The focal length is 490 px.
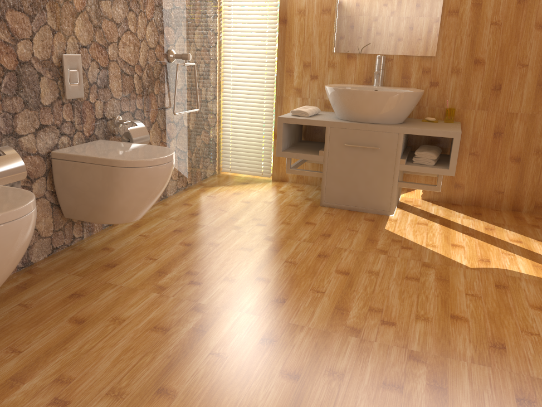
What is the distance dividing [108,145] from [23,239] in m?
0.97

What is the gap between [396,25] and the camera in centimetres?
332

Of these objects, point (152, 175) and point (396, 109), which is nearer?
point (152, 175)

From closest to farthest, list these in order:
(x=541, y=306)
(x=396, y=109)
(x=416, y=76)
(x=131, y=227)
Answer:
(x=541, y=306)
(x=131, y=227)
(x=396, y=109)
(x=416, y=76)

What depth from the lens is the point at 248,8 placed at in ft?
11.9

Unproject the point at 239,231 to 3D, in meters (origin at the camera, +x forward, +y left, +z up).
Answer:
(2.81, 0.18, -0.16)

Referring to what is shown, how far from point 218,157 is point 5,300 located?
2.26 metres

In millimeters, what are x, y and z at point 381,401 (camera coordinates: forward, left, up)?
(1481, -331, -592)

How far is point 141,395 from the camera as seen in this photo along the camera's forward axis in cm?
146

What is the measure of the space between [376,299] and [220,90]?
2334 millimetres

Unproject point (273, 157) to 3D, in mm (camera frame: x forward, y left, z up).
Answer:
(3872, -22, 360)

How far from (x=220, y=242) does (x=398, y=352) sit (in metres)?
1.20

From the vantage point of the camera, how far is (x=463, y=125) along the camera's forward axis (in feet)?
11.0

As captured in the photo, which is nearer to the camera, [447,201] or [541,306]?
[541,306]

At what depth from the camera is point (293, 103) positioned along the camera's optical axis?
3.70 metres

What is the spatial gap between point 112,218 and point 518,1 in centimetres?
272

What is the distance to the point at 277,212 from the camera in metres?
3.16

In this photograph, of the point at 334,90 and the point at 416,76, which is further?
the point at 416,76

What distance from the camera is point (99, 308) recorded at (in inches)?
75.9

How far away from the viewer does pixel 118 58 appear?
8.60 ft

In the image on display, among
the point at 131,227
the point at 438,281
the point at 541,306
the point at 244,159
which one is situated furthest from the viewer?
the point at 244,159

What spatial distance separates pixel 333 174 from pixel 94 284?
1.70 meters

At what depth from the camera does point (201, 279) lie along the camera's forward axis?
2203 mm
